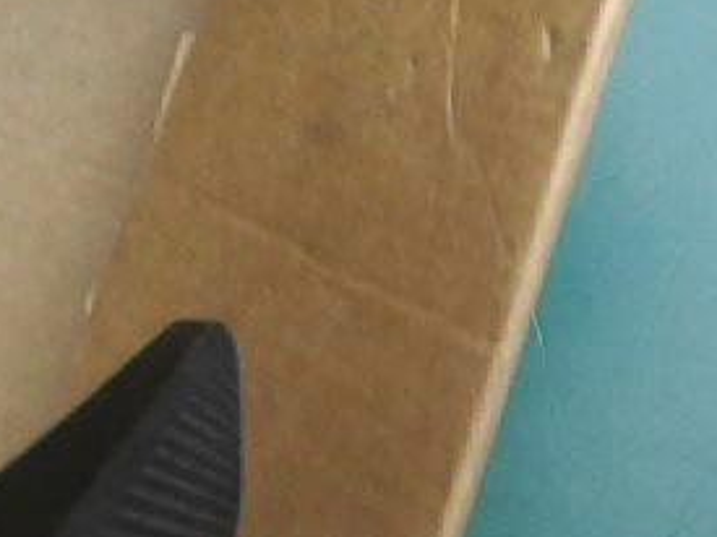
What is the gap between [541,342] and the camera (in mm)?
277

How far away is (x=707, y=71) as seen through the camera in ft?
0.882

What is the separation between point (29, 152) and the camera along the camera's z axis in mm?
267

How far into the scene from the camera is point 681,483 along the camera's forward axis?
0.279 meters

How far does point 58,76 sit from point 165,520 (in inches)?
7.00

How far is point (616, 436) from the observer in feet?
0.916

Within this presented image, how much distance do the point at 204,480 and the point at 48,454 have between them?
18 millimetres

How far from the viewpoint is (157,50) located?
0.863 ft

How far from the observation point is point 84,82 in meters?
0.265

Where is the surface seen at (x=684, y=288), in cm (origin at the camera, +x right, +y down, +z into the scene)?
(7.0, 0.5, 27.5)

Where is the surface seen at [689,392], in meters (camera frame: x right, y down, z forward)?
(0.071, 0.027, 0.277)

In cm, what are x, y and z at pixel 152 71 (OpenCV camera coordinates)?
(-4.2, -4.0, 26.4)

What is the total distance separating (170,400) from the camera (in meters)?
0.105

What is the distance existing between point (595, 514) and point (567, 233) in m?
0.060

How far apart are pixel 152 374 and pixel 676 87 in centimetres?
18.7

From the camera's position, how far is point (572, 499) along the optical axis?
28.1cm
